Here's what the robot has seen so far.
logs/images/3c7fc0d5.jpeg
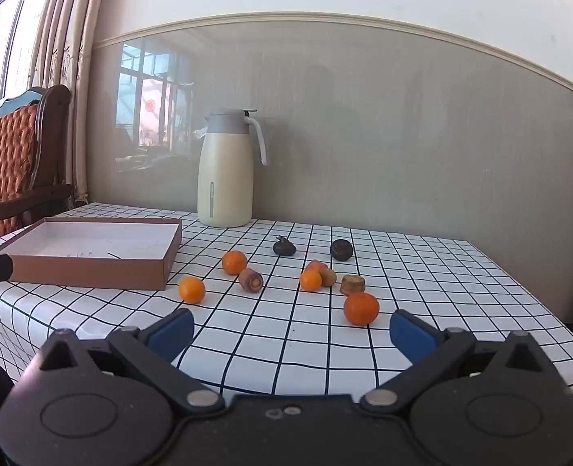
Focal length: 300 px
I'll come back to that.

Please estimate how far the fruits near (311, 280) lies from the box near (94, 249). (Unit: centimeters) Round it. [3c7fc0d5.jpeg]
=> Looks like 41 centimetres.
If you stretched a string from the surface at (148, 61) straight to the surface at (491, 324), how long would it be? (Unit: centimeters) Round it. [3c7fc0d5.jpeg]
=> That's roughly 105 centimetres.
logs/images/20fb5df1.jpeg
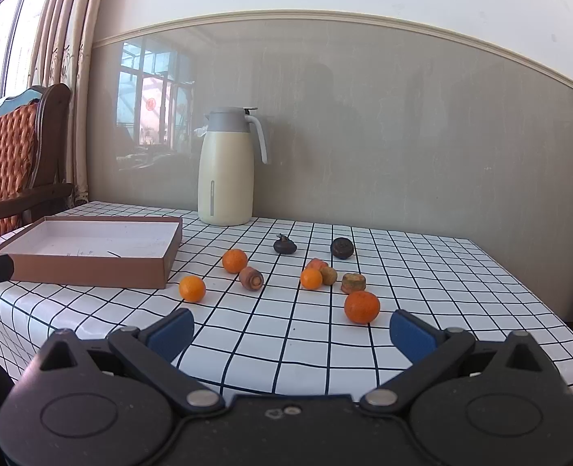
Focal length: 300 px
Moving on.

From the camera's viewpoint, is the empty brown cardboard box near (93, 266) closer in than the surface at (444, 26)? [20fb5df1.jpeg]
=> Yes.
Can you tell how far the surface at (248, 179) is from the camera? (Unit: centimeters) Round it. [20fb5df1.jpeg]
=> 70 centimetres or so.
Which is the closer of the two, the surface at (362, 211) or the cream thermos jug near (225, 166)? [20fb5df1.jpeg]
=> Closer: the cream thermos jug near (225, 166)
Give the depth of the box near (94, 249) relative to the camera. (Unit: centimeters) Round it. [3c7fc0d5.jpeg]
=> I'd say 50 centimetres.
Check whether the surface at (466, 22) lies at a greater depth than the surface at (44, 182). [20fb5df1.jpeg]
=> No.
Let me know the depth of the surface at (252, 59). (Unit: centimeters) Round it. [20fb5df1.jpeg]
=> It's about 71 centimetres away.
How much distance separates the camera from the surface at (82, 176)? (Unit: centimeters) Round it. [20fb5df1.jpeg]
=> 85 centimetres, roughly.
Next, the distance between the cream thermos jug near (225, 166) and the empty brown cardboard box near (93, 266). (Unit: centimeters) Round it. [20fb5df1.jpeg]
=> I get 38 centimetres.
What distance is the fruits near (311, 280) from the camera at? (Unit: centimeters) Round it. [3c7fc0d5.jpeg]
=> Its depth is about 42 centimetres.
